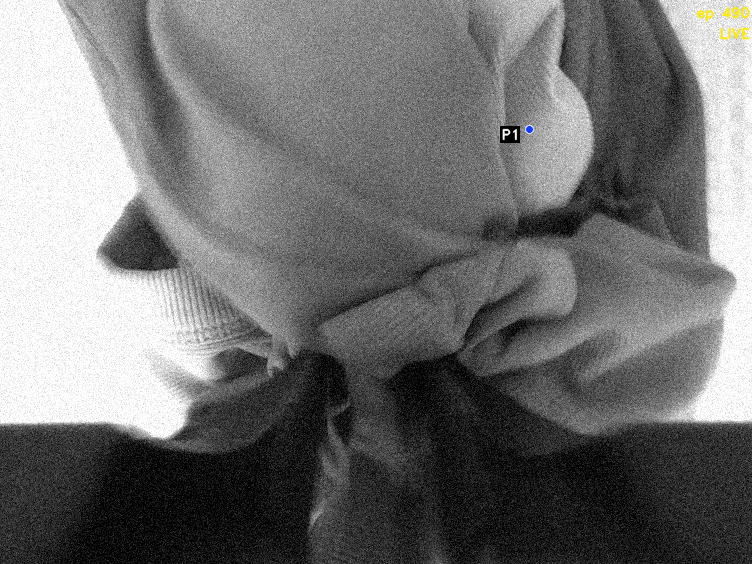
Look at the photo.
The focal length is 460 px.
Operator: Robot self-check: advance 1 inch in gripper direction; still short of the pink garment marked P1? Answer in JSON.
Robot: {"result": true}
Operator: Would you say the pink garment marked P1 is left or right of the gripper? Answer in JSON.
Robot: {"result": "right"}
